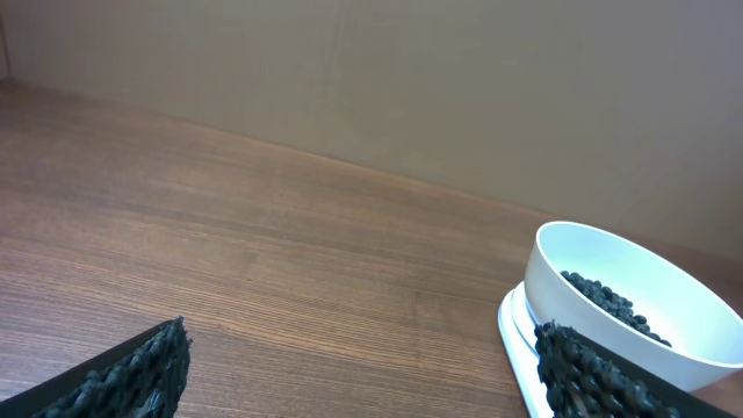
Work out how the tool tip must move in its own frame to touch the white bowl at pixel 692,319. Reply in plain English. In the end effector's own frame, reaching the white bowl at pixel 692,319 takes a move of 28.2 cm to the right, 15.8 cm down and 18.1 cm forward.
